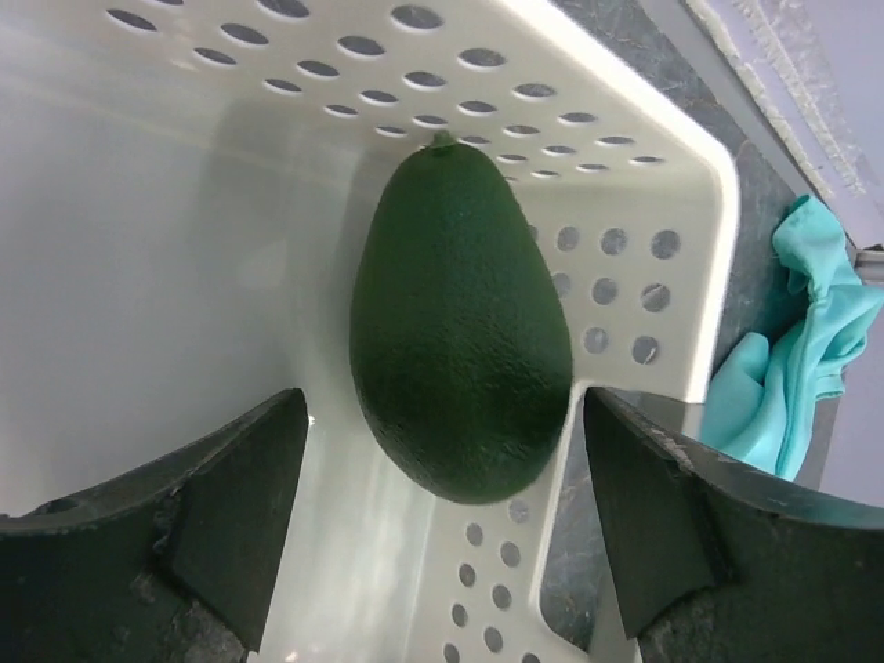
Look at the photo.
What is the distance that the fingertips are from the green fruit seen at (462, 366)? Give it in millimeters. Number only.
29
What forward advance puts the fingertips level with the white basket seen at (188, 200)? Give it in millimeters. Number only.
22
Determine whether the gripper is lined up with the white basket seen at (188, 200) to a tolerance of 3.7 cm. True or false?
false
